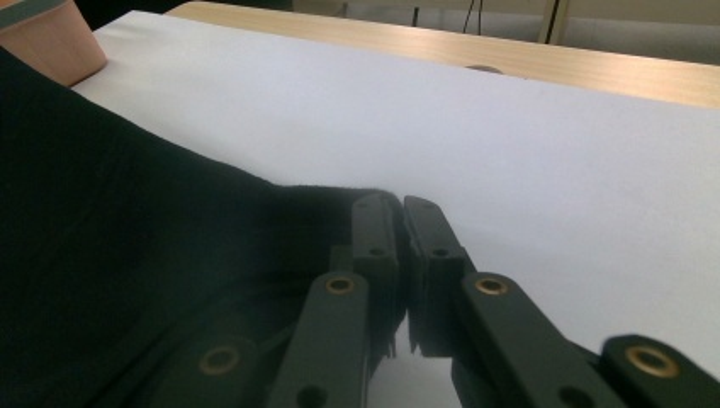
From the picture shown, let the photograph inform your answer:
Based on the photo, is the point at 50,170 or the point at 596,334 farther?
the point at 50,170

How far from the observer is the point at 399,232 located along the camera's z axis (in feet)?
0.309

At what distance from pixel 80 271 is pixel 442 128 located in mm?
242

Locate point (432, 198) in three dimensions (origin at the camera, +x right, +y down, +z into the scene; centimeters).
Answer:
(4.7, -0.3, 23.7)

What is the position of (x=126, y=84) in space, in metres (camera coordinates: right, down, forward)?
(-0.261, -0.133, 0.410)

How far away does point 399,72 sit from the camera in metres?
0.345

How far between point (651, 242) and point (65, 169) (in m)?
0.321

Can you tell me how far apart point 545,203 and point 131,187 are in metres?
0.237

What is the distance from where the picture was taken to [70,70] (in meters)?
0.415

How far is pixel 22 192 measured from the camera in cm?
19.3

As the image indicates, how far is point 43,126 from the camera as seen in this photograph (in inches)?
8.22

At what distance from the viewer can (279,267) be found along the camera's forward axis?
166 mm

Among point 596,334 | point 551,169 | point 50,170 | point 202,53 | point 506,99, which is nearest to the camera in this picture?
point 596,334

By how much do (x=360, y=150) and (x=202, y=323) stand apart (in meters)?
0.167

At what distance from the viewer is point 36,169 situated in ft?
0.654

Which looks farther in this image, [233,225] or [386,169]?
[386,169]

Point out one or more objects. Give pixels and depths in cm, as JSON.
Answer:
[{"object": "bare sheet", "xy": [510, 145], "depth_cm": 25.9}, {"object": "bin", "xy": [46, 39], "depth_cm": 38.7}, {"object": "cloth", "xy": [128, 255], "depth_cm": 18.3}]

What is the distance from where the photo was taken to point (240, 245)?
6.87 inches
